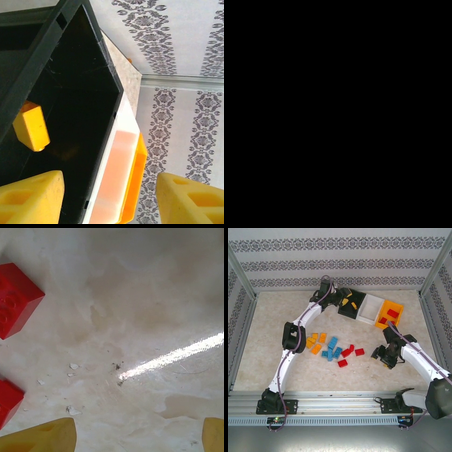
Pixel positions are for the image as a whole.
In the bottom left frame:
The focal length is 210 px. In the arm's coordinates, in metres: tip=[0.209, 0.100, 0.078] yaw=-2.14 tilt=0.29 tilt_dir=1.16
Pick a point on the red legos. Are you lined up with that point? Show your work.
Red legos: at (4, 298)
Where the gripper would land: (166, 352)
Gap right in the picture ≈ -0.110 m
Gap up in the picture ≈ 0.038 m
Picture right, in the arm's axes = (cos(yaw), sin(yaw)) = (cos(-2.14), sin(-2.14)) = (-0.539, -0.842)
Picture up, in the arm's axes = (-sin(yaw), cos(yaw)) = (0.842, -0.539)
Move = gap right × picture right + gap up × picture up = -0.110 × (-0.539, -0.842) + 0.038 × (0.842, -0.539) = (0.091, 0.072) m
New position = tip + move = (0.209, 0.100) + (0.091, 0.072) = (0.300, 0.172) m
Length of the move = √(0.091² + 0.072²) = 0.116 m
Lined up (within 0.02 m)? 0.116 ≥ 0.02, so no
